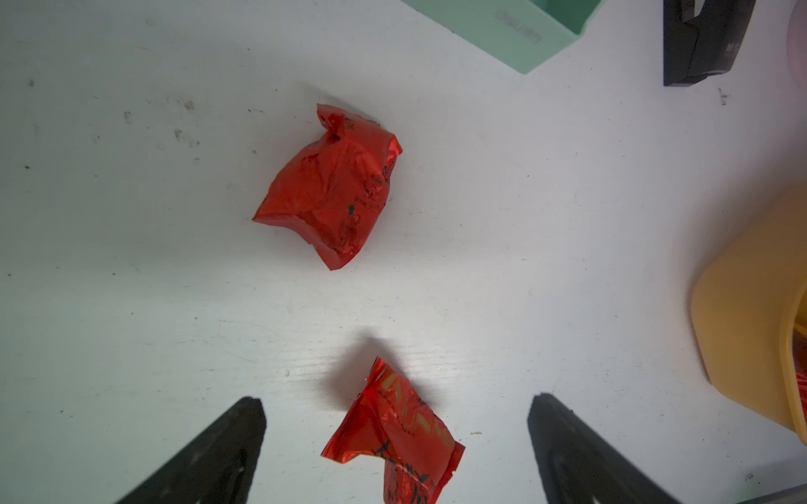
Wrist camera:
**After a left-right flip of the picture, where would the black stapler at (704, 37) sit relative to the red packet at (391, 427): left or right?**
Left

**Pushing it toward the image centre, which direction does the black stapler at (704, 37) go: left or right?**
Left

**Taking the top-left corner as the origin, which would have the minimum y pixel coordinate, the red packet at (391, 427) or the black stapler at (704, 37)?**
The black stapler

